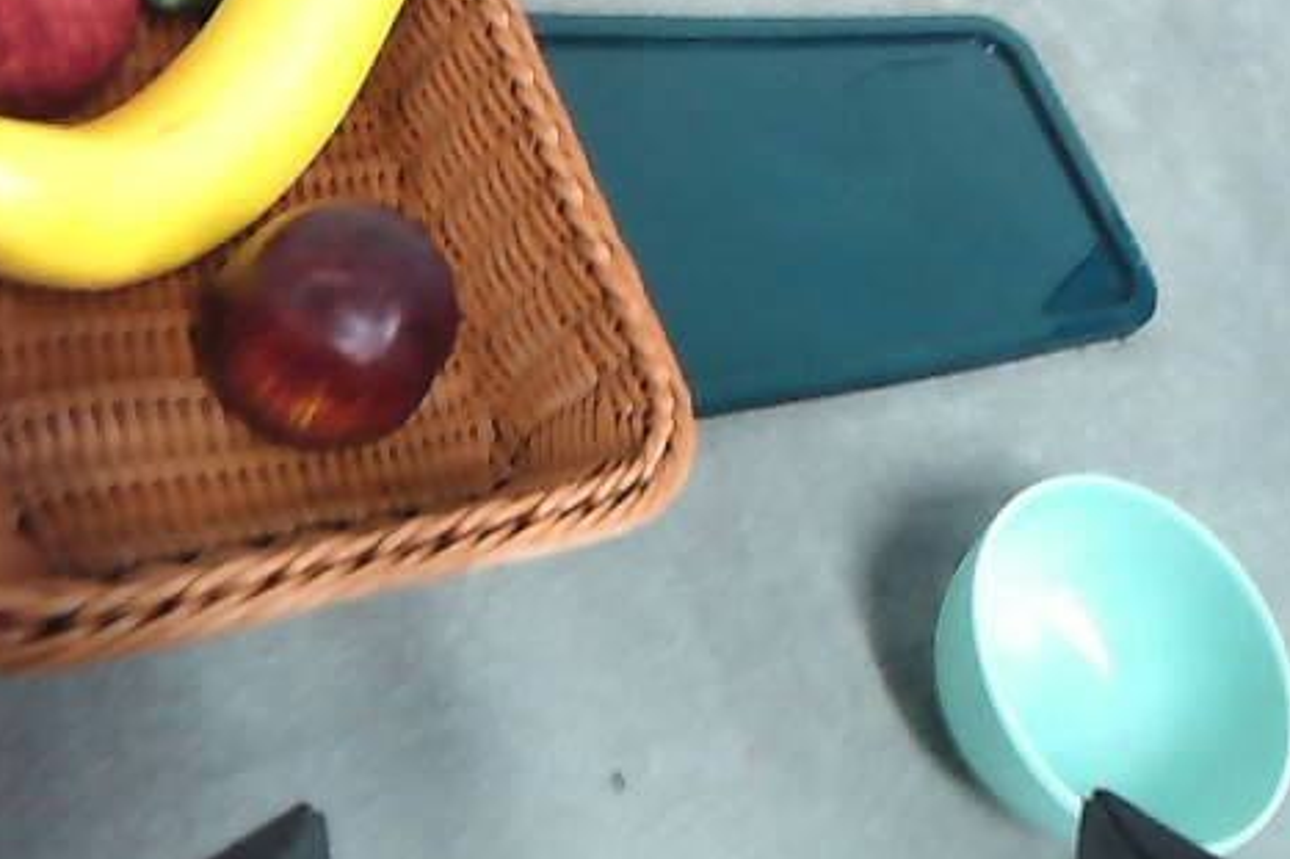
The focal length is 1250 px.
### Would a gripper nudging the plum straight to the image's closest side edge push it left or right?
Left.

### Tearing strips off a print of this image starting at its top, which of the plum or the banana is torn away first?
The banana.

